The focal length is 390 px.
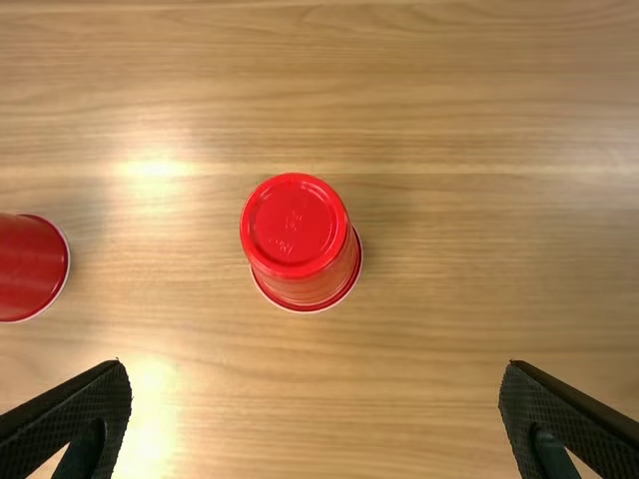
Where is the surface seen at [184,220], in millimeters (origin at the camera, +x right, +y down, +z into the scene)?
(-114, -19, 342)

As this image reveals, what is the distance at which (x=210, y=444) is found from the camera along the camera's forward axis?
1.003 feet

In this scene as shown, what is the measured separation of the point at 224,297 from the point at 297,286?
0.11 m

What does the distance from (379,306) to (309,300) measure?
0.07 meters

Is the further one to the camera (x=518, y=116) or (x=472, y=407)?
(x=518, y=116)

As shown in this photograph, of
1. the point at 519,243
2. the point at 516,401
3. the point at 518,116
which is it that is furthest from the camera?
the point at 518,116

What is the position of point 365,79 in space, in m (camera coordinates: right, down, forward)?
(0.049, -0.152, 0.361)

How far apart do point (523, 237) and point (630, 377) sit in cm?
13.5

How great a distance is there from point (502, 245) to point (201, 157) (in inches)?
10.86

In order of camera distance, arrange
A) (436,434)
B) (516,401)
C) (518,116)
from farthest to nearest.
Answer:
(518,116) → (436,434) → (516,401)

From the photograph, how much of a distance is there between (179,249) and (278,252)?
0.15 meters

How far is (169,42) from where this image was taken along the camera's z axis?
378 mm

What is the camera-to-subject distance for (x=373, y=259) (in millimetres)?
329

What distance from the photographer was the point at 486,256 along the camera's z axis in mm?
325

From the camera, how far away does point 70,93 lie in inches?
14.63

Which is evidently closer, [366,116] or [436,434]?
[436,434]

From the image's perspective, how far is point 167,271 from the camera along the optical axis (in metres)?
0.33

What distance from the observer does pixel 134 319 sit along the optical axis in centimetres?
32.7

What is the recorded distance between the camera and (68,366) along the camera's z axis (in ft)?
1.06

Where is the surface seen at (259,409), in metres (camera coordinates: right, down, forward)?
(-0.043, 0.135, 0.309)

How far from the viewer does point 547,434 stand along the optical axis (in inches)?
3.04

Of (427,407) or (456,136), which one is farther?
(456,136)

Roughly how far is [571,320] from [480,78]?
0.747ft
